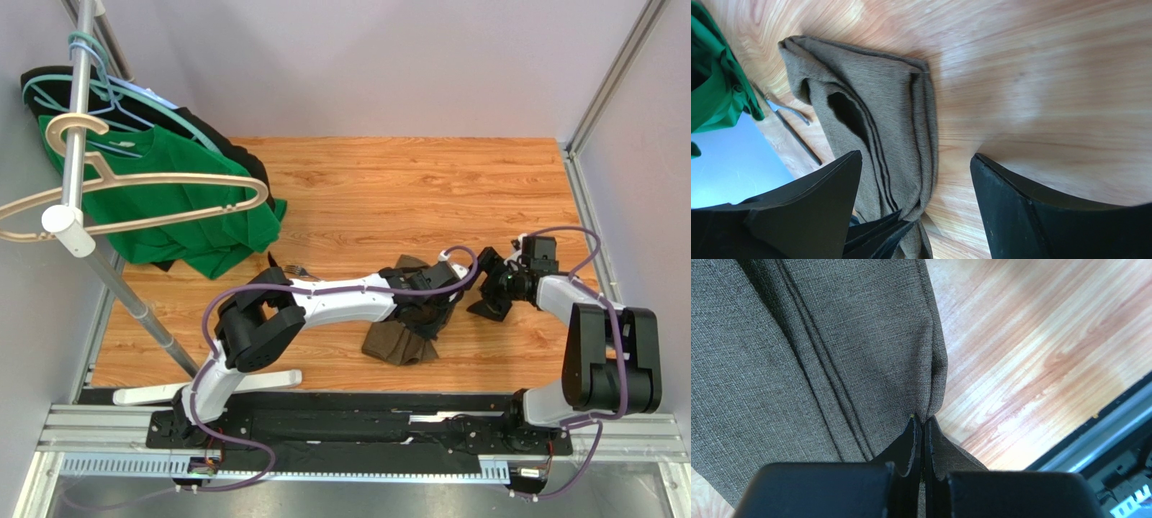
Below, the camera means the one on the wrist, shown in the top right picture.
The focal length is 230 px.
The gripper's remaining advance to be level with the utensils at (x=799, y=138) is 175 mm.
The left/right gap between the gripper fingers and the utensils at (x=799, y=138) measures 220 mm to the left.
